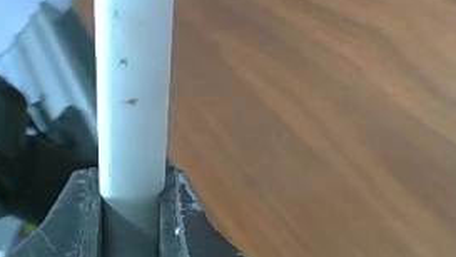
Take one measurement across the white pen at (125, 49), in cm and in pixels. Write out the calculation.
Actual size ≈ 1.3 cm
Edge pixels: (96, 49), (171, 49)
Size in pixels = 171 - 96 = 75 px
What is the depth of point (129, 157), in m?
0.121
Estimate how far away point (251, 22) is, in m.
0.475
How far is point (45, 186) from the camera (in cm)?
46.4
